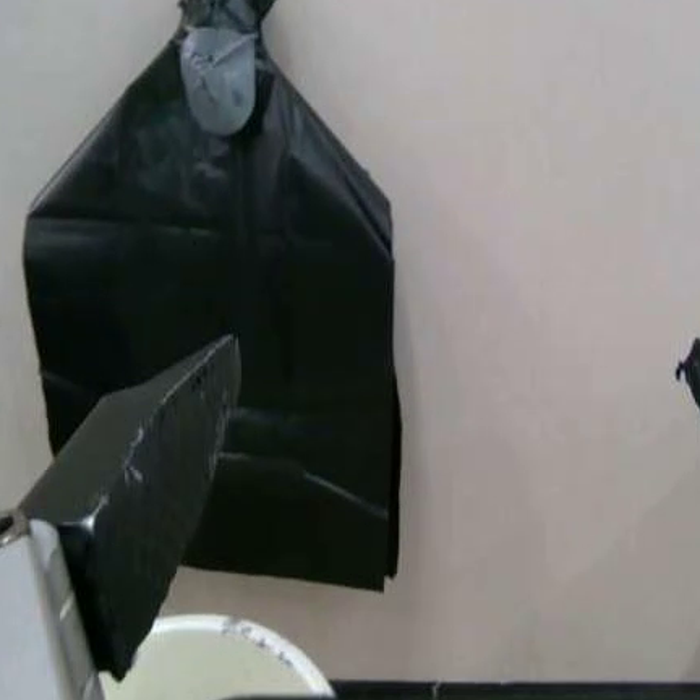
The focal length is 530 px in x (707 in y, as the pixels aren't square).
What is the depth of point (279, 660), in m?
0.359
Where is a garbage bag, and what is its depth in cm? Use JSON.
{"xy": [209, 214], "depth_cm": 42.2}
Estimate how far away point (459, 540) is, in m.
0.562
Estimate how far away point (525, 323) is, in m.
0.504
